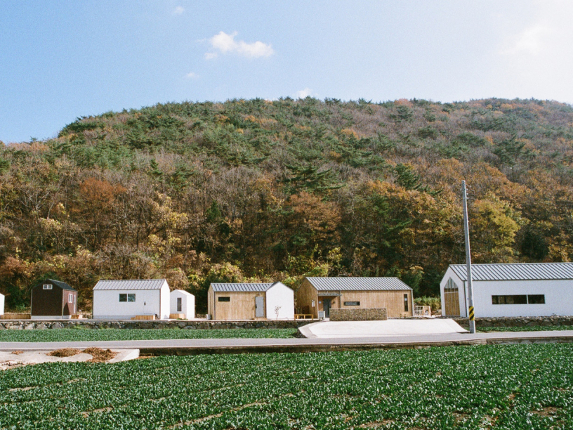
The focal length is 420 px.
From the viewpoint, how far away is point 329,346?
42.7 ft

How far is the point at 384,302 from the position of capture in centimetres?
2651

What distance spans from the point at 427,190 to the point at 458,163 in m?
8.29

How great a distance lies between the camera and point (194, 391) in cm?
737

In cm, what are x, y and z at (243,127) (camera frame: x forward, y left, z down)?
(5711, 610, -1178)

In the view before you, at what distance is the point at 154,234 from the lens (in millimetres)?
32729

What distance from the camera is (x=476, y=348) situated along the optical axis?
13.5 m

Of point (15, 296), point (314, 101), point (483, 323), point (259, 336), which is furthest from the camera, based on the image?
point (314, 101)

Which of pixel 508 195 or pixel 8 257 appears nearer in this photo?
pixel 8 257

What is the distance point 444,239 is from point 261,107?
145ft

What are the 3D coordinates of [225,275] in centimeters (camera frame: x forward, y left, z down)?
(3003, 455, 441)

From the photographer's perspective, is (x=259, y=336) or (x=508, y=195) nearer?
(x=259, y=336)

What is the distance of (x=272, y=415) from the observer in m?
5.95

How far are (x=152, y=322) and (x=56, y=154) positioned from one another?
2411 cm

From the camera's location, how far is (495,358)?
11.3 m

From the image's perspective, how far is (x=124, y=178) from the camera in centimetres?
3569

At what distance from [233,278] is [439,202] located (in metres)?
17.6

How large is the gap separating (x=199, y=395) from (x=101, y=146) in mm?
39520

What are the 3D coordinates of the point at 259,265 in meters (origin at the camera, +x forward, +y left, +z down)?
(33.99, 2.33, 4.08)

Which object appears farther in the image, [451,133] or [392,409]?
[451,133]

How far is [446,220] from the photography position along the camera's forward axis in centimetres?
3460

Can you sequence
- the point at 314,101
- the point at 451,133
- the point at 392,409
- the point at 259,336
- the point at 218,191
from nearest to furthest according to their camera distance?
the point at 392,409 < the point at 259,336 < the point at 218,191 < the point at 451,133 < the point at 314,101

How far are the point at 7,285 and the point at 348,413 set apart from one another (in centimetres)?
3173
